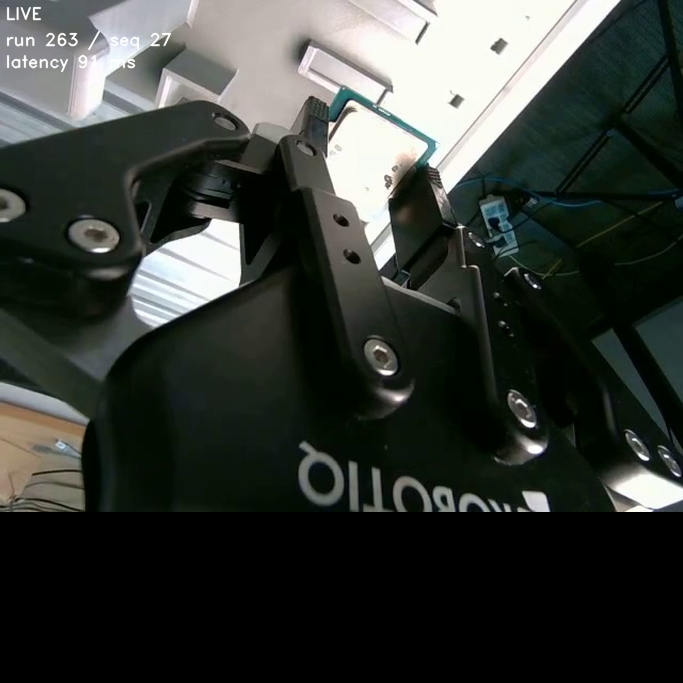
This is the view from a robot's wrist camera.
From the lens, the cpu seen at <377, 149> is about 15.7 centimeters away.
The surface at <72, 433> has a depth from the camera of 88.4 centimeters.
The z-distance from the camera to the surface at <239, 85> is 27.0 centimeters.
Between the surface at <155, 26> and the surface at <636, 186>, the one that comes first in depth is the surface at <155, 26>.
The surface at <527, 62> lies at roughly 26.0 centimeters from the camera.
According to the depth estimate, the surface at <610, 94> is 105.7 centimeters from the camera.
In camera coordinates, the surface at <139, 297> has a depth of 42.1 centimeters.
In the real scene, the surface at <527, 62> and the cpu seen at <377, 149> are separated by 16.7 centimeters, point to point.
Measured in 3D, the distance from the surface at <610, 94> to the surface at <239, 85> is 112.8 centimeters.
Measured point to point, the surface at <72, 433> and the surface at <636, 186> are 157.9 centimeters apart.
